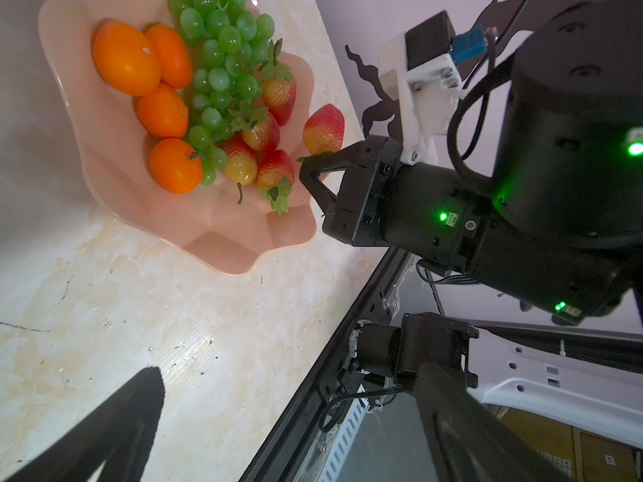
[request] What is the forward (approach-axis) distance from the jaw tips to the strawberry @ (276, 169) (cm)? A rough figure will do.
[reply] The forward distance from the fingertips along the approach axis to the strawberry @ (276, 169) is 21 cm.
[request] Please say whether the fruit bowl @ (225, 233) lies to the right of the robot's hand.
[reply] no
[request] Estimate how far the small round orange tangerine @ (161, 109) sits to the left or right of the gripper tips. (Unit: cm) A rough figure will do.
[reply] To line the gripper up with the small round orange tangerine @ (161, 109), it needs to move 10 cm to the left.
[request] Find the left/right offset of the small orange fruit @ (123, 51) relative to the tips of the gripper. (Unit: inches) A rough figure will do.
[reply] The TCP must translate sideways to align with the small orange fruit @ (123, 51), by 4 in to the left.
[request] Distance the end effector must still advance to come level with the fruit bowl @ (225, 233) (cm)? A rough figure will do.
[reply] Moving straight along its axis, the tool tip reaches the level of the fruit bowl @ (225, 233) after 16 cm.
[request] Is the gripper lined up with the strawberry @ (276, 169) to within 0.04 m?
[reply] yes
